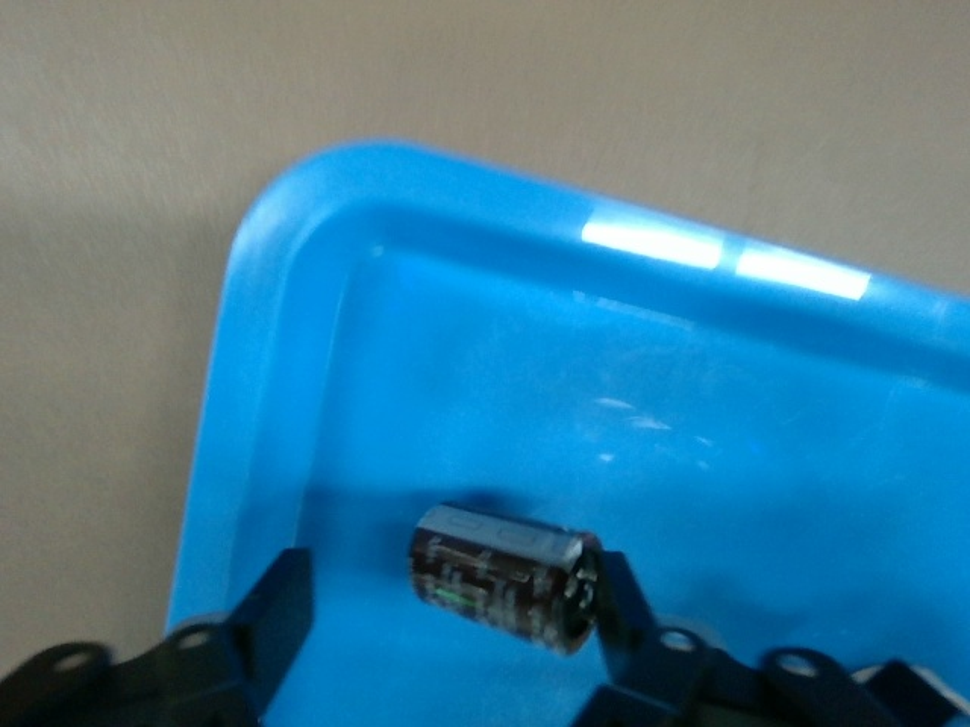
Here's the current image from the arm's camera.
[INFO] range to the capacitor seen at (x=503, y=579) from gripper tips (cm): 3
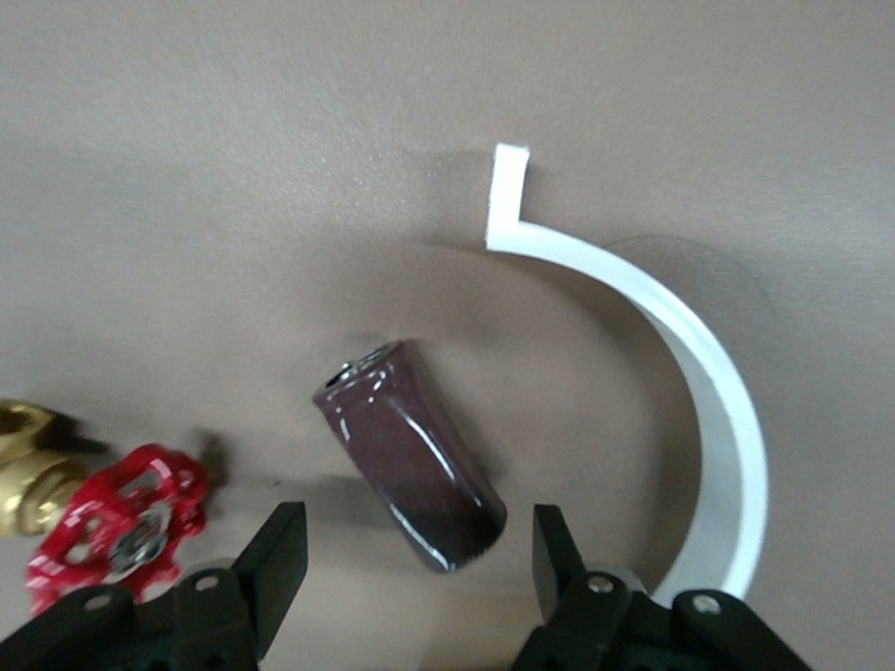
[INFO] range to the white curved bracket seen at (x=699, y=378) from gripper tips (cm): 10
